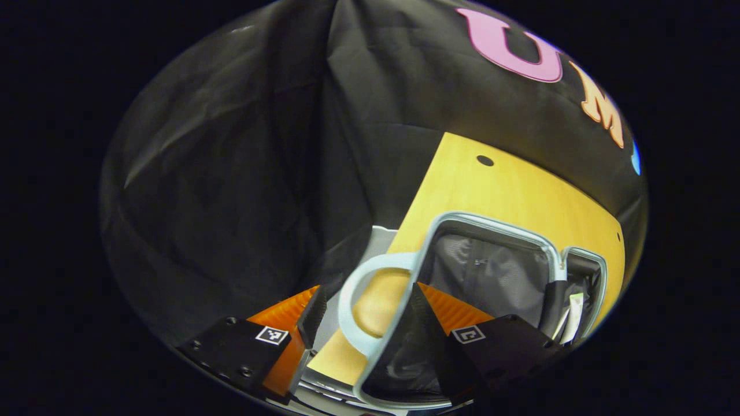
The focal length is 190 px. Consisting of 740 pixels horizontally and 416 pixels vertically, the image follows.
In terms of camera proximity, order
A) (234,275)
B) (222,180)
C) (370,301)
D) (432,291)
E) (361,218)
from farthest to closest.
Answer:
(361,218) → (234,275) → (222,180) → (370,301) → (432,291)

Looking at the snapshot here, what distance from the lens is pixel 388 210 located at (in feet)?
3.026

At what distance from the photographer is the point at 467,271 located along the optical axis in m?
0.203

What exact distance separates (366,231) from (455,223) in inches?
29.65

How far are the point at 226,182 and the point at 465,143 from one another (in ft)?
2.151

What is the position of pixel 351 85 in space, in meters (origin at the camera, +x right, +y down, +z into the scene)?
(-0.057, -0.450, 0.452)

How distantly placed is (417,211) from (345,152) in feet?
1.431

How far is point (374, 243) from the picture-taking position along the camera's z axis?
101.5 cm

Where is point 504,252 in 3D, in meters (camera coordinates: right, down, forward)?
(0.193, 0.066, 0.208)

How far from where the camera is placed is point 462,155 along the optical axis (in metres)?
0.441

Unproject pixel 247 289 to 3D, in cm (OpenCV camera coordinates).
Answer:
(-37.2, 26.8, 42.3)

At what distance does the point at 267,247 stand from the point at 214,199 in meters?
0.232

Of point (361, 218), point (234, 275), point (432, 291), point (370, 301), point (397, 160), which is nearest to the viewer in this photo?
point (432, 291)

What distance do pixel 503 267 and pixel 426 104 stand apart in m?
0.526

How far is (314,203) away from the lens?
0.602 meters

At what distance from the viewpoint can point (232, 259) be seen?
366 mm

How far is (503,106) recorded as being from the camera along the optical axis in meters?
0.335

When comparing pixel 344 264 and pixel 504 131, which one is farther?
pixel 344 264

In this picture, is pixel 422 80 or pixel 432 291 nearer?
pixel 432 291

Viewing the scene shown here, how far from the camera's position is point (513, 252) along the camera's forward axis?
206 mm

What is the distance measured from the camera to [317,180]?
1.887 feet

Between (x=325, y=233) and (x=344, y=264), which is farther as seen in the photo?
(x=344, y=264)

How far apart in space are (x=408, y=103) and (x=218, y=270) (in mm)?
758
